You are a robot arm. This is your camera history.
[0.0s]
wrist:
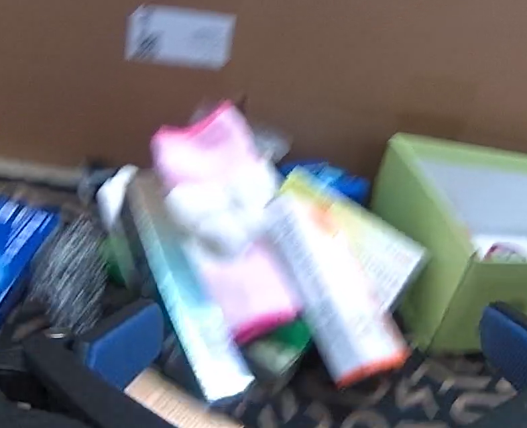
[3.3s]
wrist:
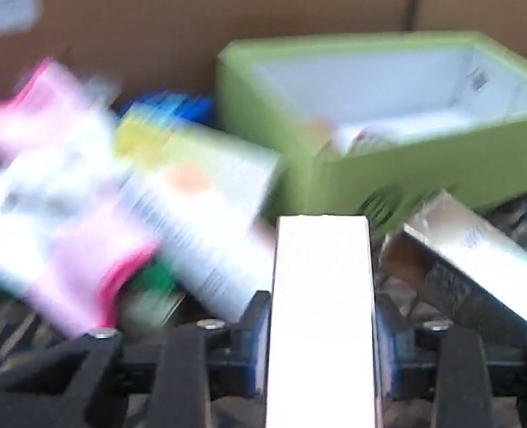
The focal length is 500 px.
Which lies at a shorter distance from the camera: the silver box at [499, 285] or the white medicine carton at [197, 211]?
The silver box
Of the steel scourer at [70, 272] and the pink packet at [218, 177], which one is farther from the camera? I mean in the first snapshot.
The pink packet
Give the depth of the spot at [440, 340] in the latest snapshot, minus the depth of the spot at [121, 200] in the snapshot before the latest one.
-9.9 inches
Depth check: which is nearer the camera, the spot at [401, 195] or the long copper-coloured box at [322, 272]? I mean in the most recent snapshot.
The long copper-coloured box at [322, 272]
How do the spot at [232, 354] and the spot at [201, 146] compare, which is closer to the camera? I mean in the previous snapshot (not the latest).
The spot at [232, 354]
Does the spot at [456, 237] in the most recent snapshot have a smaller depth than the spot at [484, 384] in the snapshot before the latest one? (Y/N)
Y
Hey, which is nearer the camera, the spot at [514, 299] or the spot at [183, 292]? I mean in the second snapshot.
The spot at [514, 299]
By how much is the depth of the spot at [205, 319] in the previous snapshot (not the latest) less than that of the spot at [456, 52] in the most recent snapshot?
8.5 inches
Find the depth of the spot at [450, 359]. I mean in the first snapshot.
About 13.1 inches
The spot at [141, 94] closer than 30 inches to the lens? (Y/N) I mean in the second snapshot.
Y
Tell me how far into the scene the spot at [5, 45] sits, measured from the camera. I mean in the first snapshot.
About 15.4 inches
